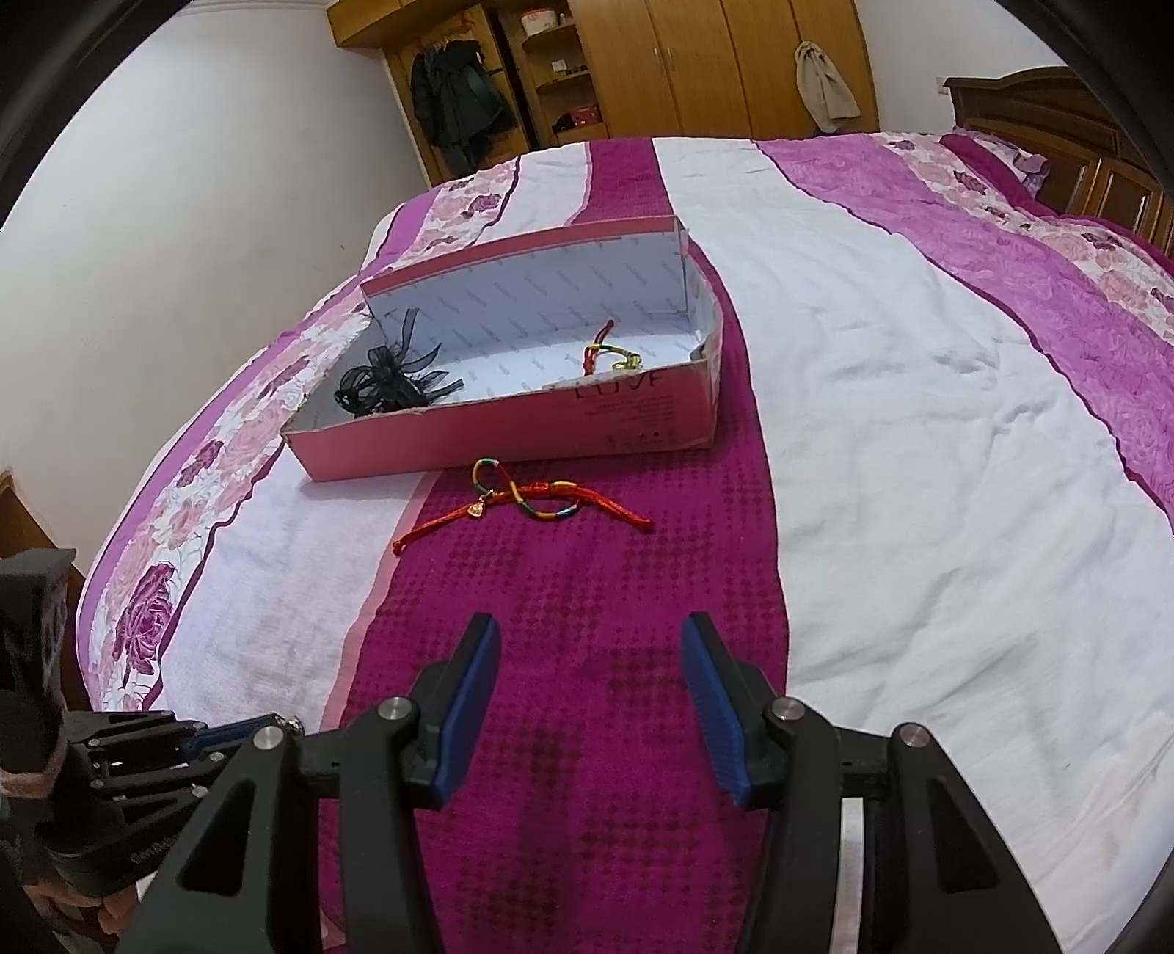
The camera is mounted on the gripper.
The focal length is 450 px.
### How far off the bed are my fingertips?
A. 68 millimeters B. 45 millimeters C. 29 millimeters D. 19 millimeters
C

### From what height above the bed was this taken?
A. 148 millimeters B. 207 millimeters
A

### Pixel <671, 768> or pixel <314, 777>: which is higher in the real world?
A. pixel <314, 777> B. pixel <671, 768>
A

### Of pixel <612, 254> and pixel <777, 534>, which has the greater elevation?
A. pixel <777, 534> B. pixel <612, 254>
B

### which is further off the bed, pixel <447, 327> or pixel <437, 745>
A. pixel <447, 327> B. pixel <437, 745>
B

